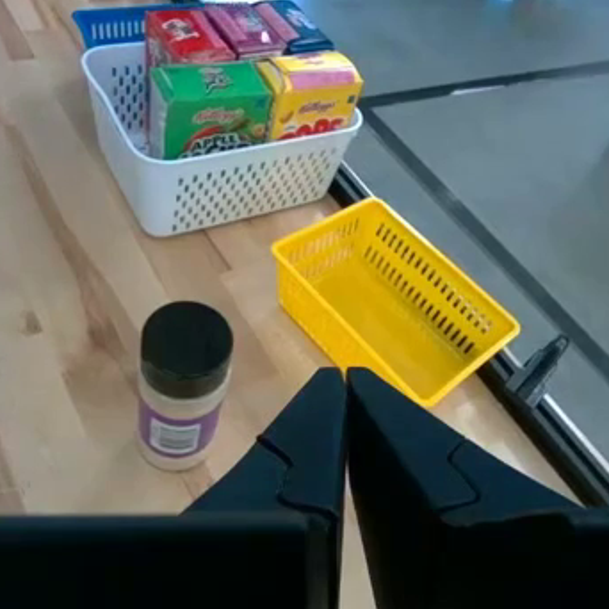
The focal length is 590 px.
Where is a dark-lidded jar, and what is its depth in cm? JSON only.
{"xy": [187, 337], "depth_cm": 28.0}
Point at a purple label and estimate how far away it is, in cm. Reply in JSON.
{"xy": [175, 437], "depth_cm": 31.8}
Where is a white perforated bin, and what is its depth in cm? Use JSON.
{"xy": [200, 193], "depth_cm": 42.5}
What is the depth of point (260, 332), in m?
0.425
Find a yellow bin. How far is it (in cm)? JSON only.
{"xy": [401, 319], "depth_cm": 45.5}
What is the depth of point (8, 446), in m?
0.337
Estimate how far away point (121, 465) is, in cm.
34.4
